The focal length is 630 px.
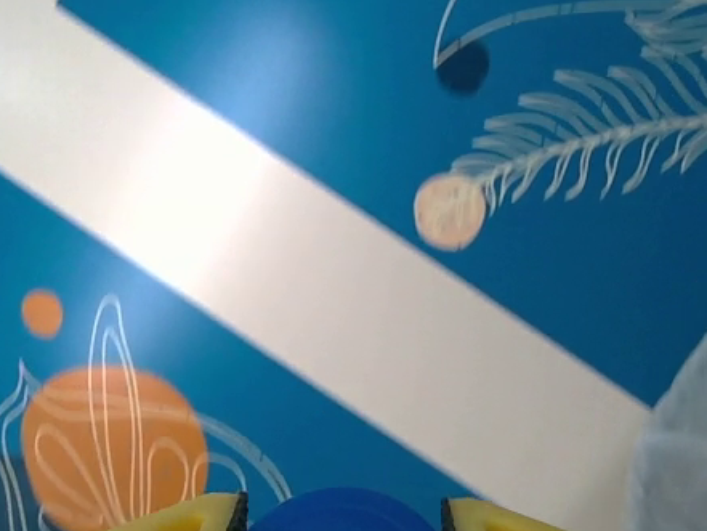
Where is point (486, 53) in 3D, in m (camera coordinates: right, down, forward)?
(0.087, -0.138, 0.425)

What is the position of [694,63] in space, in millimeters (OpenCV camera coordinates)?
(218, -128, 414)

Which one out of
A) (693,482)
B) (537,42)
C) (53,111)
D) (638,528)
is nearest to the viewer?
(638,528)

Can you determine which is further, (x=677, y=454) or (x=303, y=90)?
(x=303, y=90)

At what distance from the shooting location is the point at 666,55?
0.415m

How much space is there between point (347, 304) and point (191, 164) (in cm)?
14.9

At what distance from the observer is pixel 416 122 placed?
1.423ft

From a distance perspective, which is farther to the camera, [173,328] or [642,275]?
[173,328]

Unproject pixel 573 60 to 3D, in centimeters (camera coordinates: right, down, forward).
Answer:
(14.2, -13.2, 42.0)

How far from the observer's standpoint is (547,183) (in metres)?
0.431

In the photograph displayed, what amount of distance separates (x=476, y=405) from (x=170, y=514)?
395 millimetres

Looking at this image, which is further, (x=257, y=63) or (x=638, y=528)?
(x=257, y=63)

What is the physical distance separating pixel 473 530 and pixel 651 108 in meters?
0.407

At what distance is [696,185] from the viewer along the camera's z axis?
16.66 inches

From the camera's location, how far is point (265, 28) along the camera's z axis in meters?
0.436

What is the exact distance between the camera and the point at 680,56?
0.415m

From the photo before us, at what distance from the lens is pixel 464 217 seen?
0.438 m

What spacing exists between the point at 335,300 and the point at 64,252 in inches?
8.18

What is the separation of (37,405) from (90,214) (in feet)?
0.526

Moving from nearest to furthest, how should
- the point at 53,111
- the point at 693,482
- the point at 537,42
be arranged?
the point at 693,482, the point at 537,42, the point at 53,111

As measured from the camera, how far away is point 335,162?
0.442 m

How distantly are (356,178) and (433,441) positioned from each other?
19.9 centimetres

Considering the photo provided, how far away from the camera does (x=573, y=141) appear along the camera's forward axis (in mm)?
426
